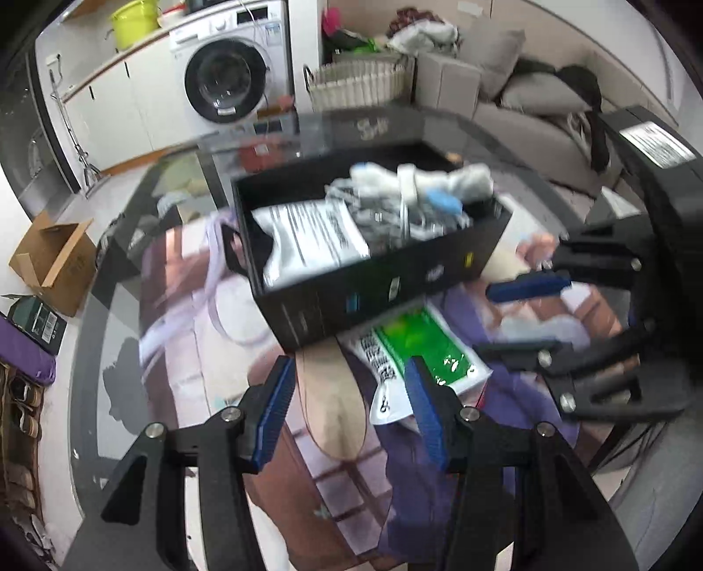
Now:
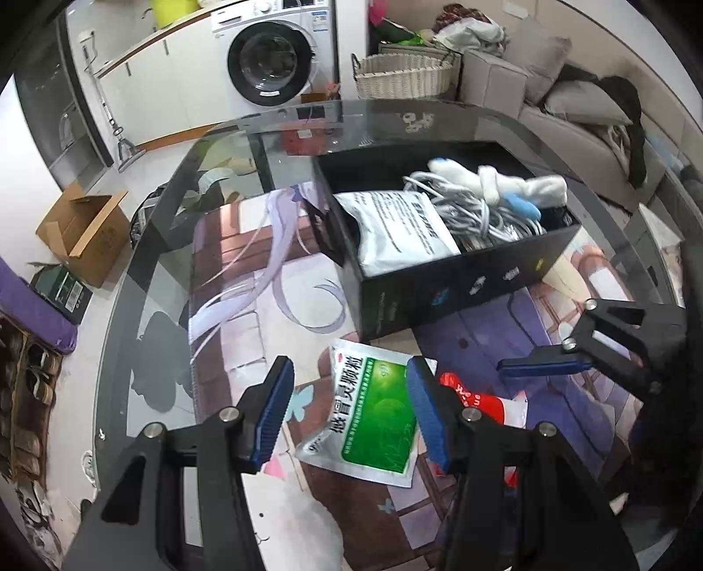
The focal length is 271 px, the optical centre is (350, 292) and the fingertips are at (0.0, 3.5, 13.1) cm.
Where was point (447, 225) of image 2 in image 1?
[364, 229]
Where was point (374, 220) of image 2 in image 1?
[285, 234]
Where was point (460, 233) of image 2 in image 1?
[383, 236]
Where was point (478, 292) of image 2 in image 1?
[398, 295]
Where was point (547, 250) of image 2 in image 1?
[475, 244]
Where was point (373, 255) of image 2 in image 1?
[277, 270]
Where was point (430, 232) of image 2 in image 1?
[340, 239]
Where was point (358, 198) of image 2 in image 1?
[274, 214]
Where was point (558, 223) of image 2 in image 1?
[489, 215]
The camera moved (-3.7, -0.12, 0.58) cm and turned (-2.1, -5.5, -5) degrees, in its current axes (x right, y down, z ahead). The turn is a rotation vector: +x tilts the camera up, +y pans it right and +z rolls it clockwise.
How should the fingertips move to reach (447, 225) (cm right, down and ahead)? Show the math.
In image 1: (364, 229)
Lens distortion: too large to triangulate
Depth ≈ 19.4 cm
Right of the camera ≈ 7.4 cm
Down from the camera ≈ -5.2 cm
From the fingertips = (right, down, depth) - fingertips = (7.4, -5.2, 19.4) - (0.0, 3.5, 13.1) = (7.4, -8.7, 6.3) cm
Would closing now pinch that exact spot? no
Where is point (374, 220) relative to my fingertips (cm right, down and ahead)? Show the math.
In image 1: (285, 234)
Lens distortion: small
Without the rotation = (285, 234) rotated by (2.1, 5.5, 5) degrees = (317, 220)
Parallax in x = 317 - 374 = -57 px
Pixels from centre = 317 - 350 = -33 px
Depth = (focal length * move right - pixels from centre * move ahead) / parallax = (271 * (-3.7) - (-33) * 0.58) / (-57) = (-1002.7 - (-19.14)) / (-57) = -983.56 / (-57) = 17.3 cm
Right of the camera ≈ 1.6 cm
Down from the camera ≈ -4.7 cm
From the fingertips = (right, down, depth) - fingertips = (1.6, -4.7, 17.3) - (0.0, 3.5, 13.1) = (1.6, -8.2, 4.2) cm
Would closing now pinch that exact spot? no
